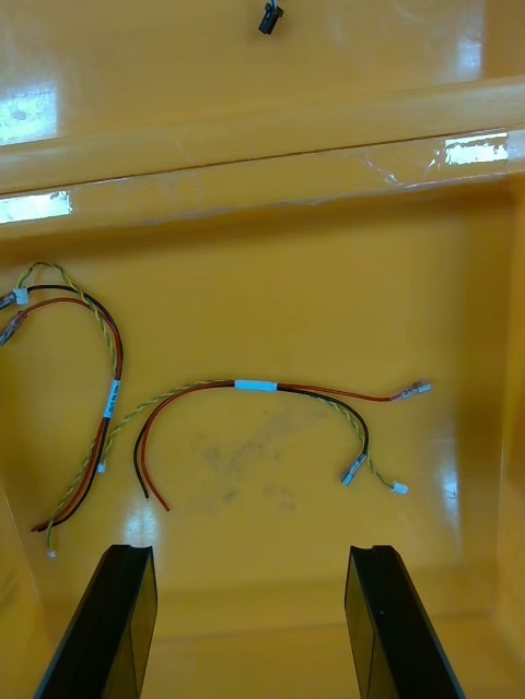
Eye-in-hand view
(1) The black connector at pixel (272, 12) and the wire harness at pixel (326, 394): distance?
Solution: 18.2 cm
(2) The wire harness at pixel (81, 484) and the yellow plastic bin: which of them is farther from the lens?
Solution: The wire harness
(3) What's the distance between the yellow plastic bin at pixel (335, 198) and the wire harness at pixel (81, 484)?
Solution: 21.6 cm
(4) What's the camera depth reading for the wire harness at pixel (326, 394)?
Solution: 24.1 cm
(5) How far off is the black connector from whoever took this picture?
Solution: 18.1 cm
